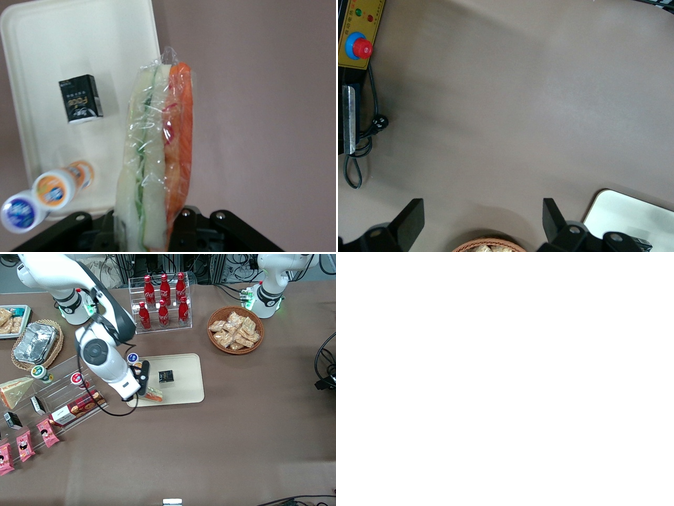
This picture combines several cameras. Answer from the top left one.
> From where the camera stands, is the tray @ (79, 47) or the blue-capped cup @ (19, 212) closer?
The blue-capped cup.
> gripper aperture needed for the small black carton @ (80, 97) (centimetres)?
5.4 cm.
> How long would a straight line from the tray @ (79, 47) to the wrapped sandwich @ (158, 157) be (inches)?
12.6 in.
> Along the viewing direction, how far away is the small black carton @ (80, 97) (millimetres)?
323 mm.
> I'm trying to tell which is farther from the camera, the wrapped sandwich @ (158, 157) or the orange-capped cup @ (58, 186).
The orange-capped cup.
